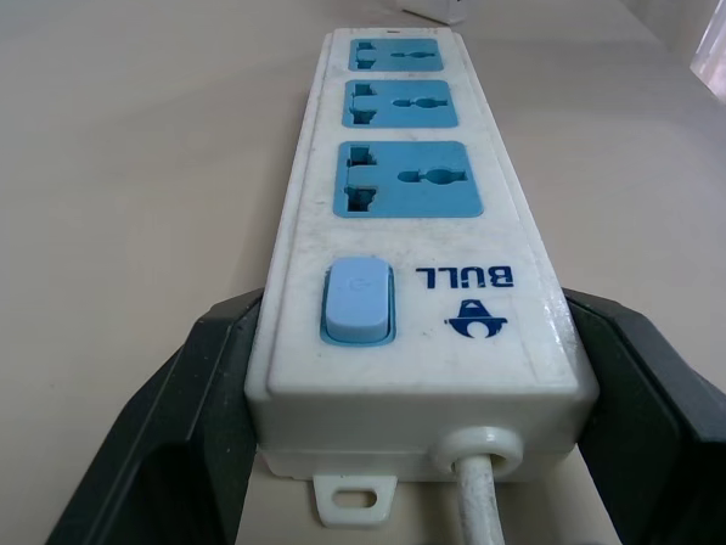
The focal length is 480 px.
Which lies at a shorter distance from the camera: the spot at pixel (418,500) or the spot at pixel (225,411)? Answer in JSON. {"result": "spot at pixel (225,411)"}
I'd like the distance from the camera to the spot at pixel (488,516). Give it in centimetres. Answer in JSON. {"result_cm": 7.5}
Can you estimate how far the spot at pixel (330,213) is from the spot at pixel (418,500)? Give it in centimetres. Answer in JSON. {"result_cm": 6.1}
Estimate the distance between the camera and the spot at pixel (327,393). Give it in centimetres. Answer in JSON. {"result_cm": 7.2}
